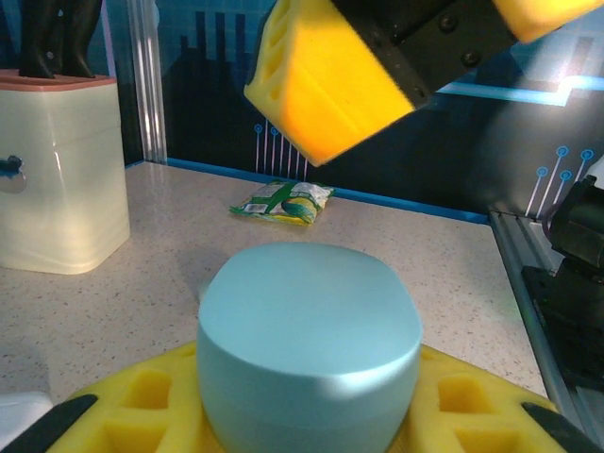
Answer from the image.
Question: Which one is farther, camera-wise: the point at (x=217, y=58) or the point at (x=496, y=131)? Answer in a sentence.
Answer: Seen from the camera, of the point at (x=217, y=58) and the point at (x=496, y=131) the further one is the point at (x=217, y=58).

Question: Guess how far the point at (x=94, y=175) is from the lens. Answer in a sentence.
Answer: The point at (x=94, y=175) appears at a camera distance of 39.8 cm.

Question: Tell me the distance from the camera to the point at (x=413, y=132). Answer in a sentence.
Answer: The camera is separated from the point at (x=413, y=132) by 67.1 cm.

